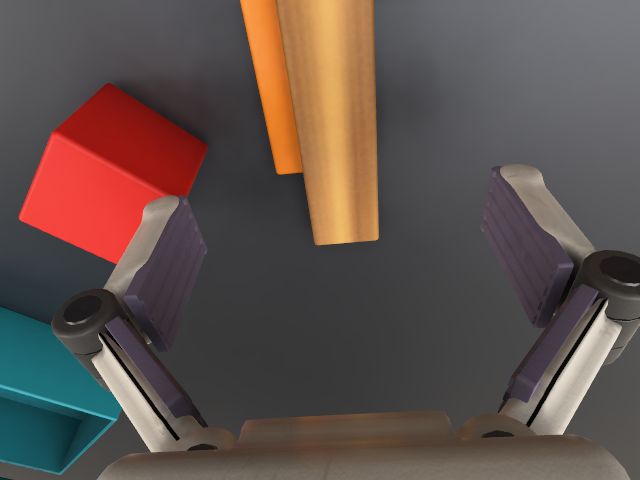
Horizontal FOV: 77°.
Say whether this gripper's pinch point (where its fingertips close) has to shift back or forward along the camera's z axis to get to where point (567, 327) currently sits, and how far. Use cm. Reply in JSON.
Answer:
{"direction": "back", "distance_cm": 5.7}

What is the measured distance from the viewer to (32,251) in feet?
0.795

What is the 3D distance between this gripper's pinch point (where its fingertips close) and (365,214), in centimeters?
7.1

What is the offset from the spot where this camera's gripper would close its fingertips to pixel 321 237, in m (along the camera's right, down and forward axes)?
(-0.005, 0.009, 0.079)

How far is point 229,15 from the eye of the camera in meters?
0.160

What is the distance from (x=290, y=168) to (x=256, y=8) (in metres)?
0.069

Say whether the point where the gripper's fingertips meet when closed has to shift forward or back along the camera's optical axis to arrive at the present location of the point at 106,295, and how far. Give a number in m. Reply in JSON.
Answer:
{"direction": "back", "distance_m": 0.038}

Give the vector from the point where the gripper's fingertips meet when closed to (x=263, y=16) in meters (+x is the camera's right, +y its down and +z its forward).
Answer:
(-0.027, -0.075, 0.017)

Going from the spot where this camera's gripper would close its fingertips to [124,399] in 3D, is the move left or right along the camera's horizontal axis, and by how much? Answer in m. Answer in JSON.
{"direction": "left", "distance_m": 0.047}

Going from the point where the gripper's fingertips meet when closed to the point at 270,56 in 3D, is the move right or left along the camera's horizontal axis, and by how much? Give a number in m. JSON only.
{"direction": "left", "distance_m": 0.026}

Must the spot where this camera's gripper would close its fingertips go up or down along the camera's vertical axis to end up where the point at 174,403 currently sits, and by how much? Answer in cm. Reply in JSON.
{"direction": "down", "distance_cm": 4.1}

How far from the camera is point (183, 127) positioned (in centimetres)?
19.1

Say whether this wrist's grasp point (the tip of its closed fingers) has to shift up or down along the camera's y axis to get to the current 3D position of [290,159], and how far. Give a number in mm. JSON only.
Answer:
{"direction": "up", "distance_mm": 28}

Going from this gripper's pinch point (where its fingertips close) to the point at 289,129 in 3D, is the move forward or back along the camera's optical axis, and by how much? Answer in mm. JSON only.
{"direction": "forward", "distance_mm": 47}

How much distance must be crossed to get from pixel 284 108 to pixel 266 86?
12mm

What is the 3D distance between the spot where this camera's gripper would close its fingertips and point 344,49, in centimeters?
6.5

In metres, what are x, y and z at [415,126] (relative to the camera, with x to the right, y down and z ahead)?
(0.045, -0.054, 0.191)

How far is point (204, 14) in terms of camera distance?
0.160 metres

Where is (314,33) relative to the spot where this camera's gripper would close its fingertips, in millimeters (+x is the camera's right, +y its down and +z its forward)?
(-8, -66, 14)
